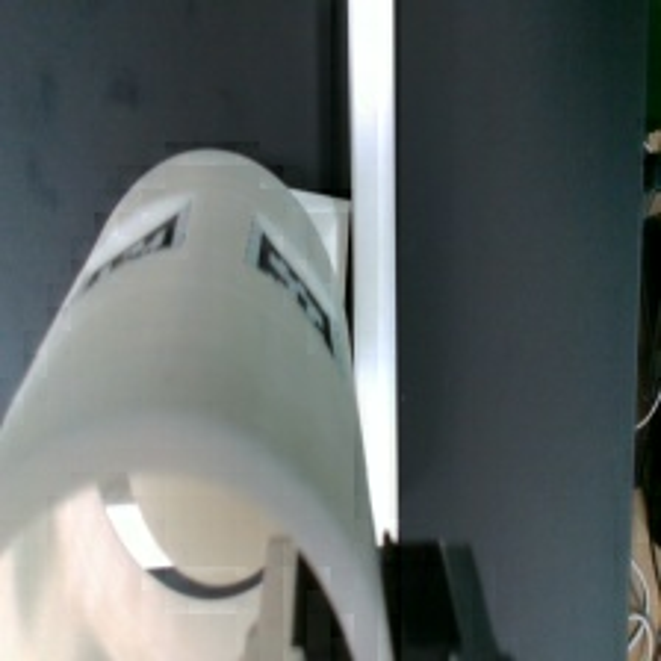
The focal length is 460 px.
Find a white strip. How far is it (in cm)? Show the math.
Pixel: (370, 210)
Endpoints: (357, 268), (395, 268)
Size in the image = 395 - 357 = 38 px
True size ≈ 2.0 cm
Depth = focal length * true size / size in the image = 460 * 2.0 / 38 = 24.2 cm
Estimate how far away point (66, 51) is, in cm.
25.5
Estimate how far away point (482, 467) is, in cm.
28.1
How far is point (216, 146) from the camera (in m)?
0.261
